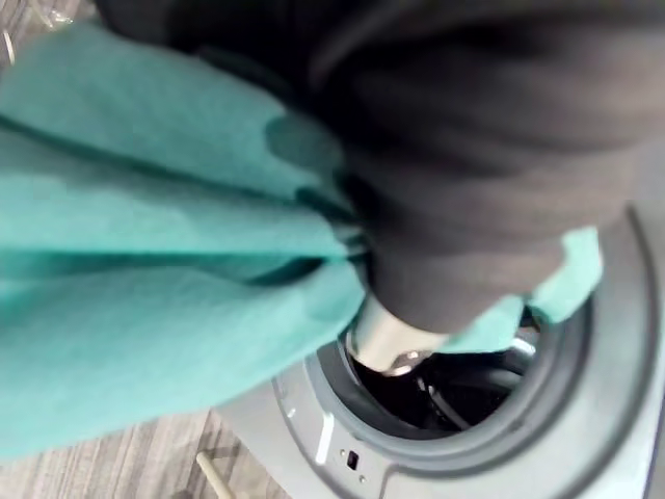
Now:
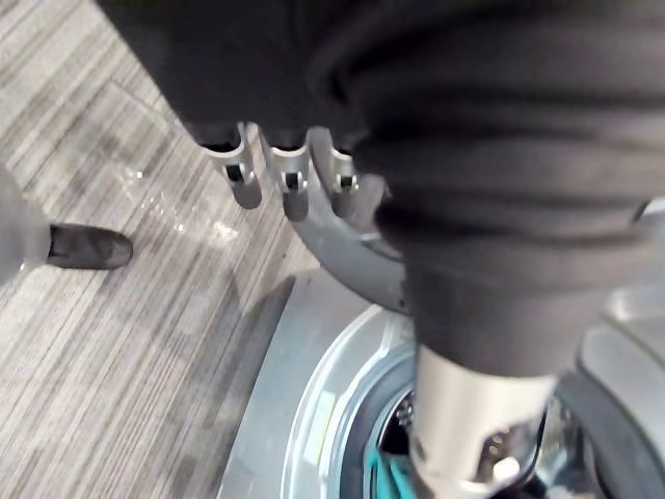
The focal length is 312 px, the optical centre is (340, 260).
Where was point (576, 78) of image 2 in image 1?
on the gripper
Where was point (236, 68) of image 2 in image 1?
on the gripper
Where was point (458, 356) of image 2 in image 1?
on the gripper
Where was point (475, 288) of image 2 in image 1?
on the gripper
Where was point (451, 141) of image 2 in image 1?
on the gripper
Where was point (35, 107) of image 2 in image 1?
out of view
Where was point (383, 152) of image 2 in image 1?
on the gripper
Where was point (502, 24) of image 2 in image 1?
on the gripper
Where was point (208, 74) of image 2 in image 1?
on the gripper
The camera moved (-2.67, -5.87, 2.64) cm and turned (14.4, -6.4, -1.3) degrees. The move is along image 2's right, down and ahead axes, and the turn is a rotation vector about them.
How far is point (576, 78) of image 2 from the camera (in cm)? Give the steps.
Same point in image 1: it moves with the camera, so can't triangulate
Estimated depth ≈ 3.9 cm
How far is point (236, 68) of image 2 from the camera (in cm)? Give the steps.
Same point in image 1: it moves with the camera, so can't triangulate
Estimated depth ≈ 6.4 cm
